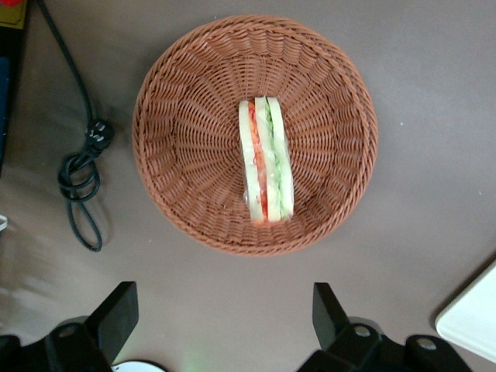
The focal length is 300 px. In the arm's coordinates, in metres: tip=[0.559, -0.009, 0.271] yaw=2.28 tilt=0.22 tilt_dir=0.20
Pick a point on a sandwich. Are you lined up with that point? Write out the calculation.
Sandwich: at (266, 160)
Going straight down, the gripper lands at: (254, 183)
Gap right in the picture ≈ 0.010 m
Gap up in the picture ≈ 0.021 m
Picture right, in the arm's axes = (cos(yaw), sin(yaw)) = (cos(2.28), sin(2.28)) = (-0.651, 0.759)
Picture up, in the arm's axes = (-sin(yaw), cos(yaw)) = (-0.759, -0.651)
Move = gap right · picture right + gap up · picture up = 0.010 · (-0.651, 0.759) + 0.021 · (-0.759, -0.651) = (-0.022, -0.006) m
Goal = tip + move = (0.559, -0.009) + (-0.022, -0.006) = (0.537, -0.015) m
Length of the move = √((-0.022)² + (-0.006)²) = 0.023 m
Lined up (within 0.02 m)? 0.023 ≥ 0.02, so no
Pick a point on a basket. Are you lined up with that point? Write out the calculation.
Basket: at (167, 115)
Going straight down, the gripper lands at: (254, 183)
Gap right in the picture ≈ -0.122 m
Gap up in the picture ≈ 0.061 m
Picture right, in the arm's axes = (cos(yaw), sin(yaw)) = (cos(2.28), sin(2.28)) = (-0.651, 0.759)
Picture up, in the arm's axes = (-sin(yaw), cos(yaw)) = (-0.759, -0.651)
Move = gap right · picture right + gap up · picture up = -0.122 · (-0.651, 0.759) + 0.061 · (-0.759, -0.651) = (0.033, -0.132) m
Goal = tip + move = (0.559, -0.009) + (0.033, -0.132) = (0.592, -0.141) m
Length of the move = √(0.033² + (-0.132)²) = 0.136 m
Lined up (within 0.02 m)? 0.136 ≥ 0.02, so no
